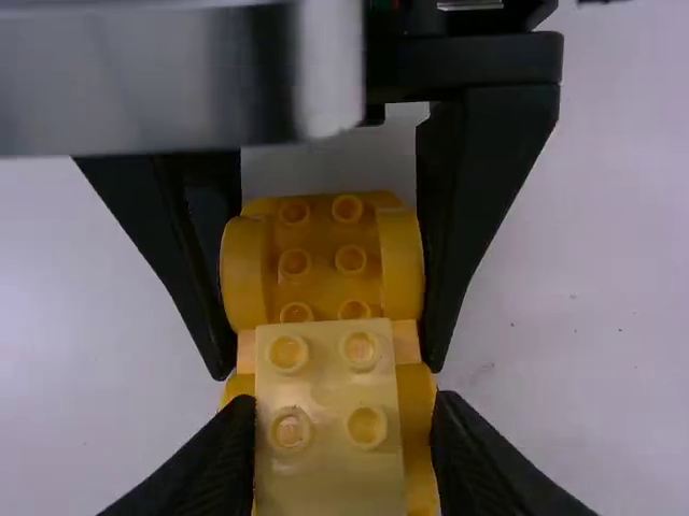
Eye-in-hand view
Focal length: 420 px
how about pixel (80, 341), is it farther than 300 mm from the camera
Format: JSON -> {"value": false}
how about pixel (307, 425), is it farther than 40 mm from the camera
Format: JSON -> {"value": true}
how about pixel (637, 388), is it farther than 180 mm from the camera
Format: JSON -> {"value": false}
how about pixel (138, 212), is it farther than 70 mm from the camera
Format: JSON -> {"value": true}
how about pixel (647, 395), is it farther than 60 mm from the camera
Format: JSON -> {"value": true}
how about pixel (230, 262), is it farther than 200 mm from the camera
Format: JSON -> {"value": false}
